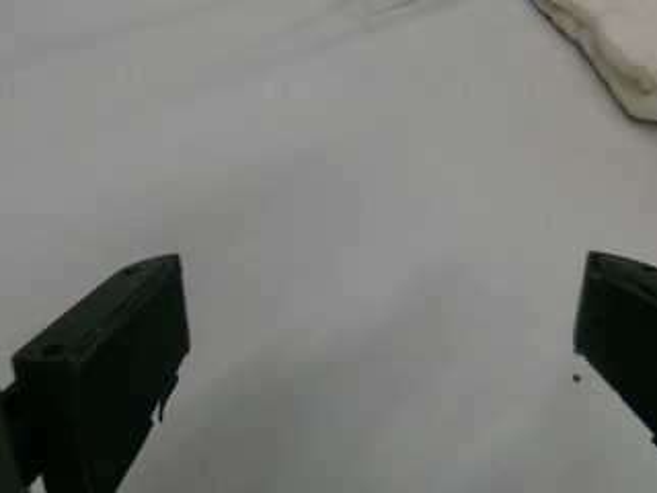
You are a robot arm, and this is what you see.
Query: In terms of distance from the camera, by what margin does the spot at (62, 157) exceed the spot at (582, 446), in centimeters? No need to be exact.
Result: 5 cm
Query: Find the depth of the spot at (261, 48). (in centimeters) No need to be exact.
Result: 22 cm
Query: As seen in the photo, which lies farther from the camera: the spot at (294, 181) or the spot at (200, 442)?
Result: The spot at (294, 181)
